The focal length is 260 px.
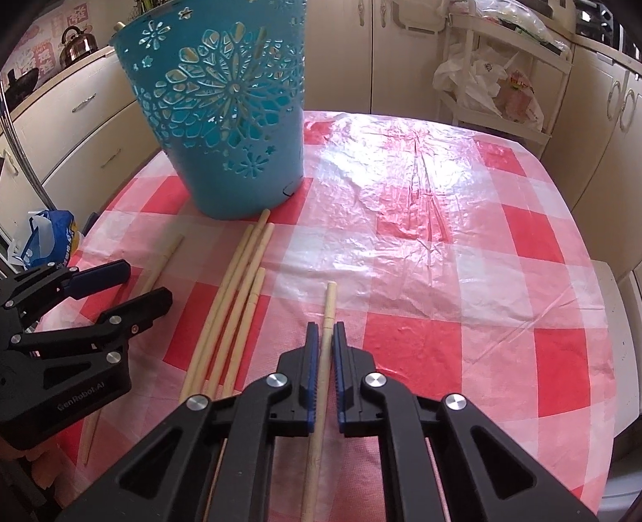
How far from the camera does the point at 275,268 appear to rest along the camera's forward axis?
0.509 feet

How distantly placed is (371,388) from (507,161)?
28.1 cm

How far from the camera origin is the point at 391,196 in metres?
0.19

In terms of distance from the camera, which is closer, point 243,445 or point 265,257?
point 243,445

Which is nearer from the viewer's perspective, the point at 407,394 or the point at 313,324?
the point at 407,394

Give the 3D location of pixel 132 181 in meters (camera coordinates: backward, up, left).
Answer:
(-0.240, 0.100, 0.232)

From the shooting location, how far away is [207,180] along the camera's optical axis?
15.2 cm

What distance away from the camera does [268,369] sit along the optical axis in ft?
0.39

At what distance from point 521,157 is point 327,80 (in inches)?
33.09

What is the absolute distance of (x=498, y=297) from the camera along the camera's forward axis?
129 millimetres

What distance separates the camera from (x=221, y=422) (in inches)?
2.40

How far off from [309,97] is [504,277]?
1018 mm

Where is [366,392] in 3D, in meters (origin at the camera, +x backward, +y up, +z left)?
(-0.073, -0.042, -0.015)

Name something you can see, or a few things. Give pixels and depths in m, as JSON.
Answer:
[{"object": "tall blue cut-out basket", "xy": [225, 114], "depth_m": 0.114}]

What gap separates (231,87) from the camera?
102 mm

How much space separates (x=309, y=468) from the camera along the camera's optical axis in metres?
0.09

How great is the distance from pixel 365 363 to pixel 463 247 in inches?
4.42

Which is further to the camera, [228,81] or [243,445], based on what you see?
[228,81]
